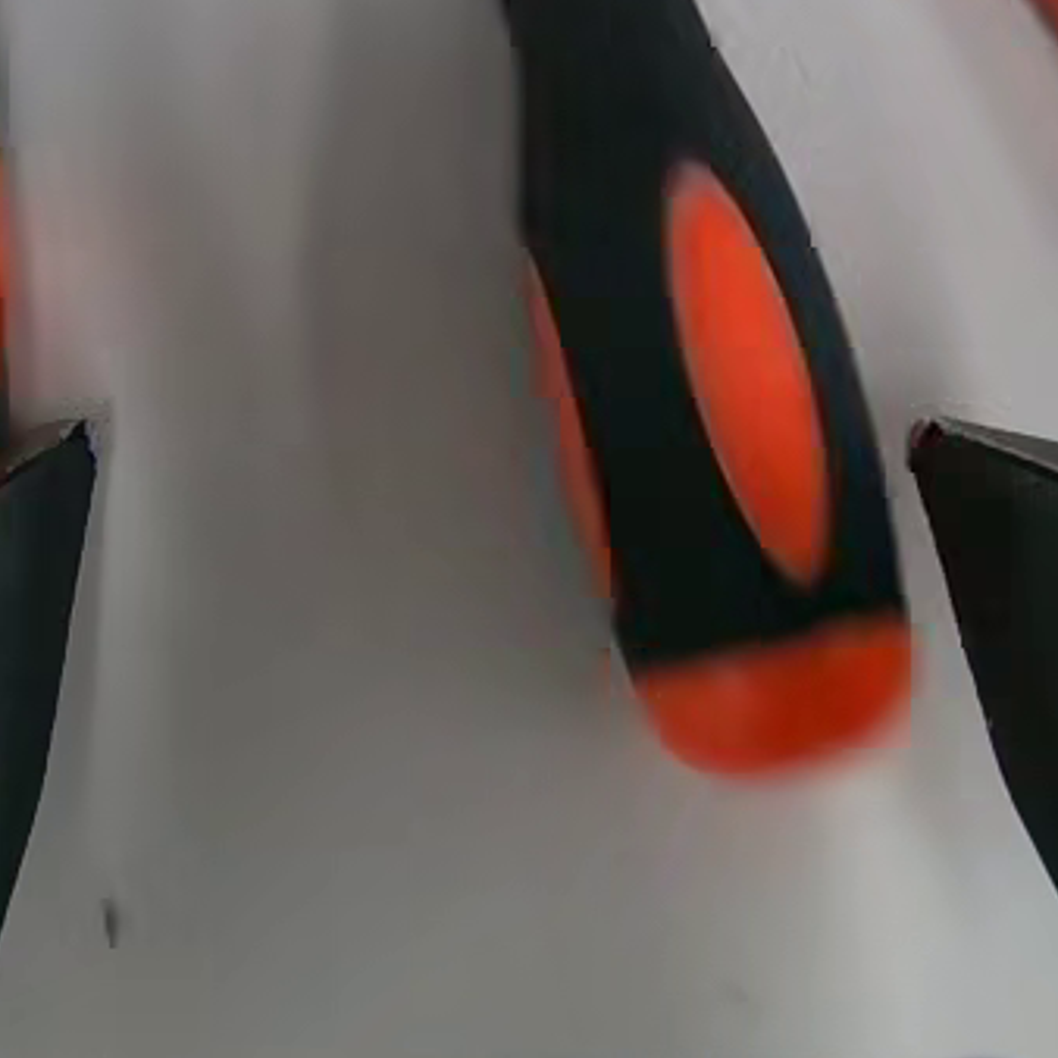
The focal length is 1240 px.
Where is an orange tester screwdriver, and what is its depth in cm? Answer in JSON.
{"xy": [699, 364], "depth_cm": 9.1}
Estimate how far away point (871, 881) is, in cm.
9.8
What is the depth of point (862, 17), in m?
0.12
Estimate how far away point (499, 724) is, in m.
0.10
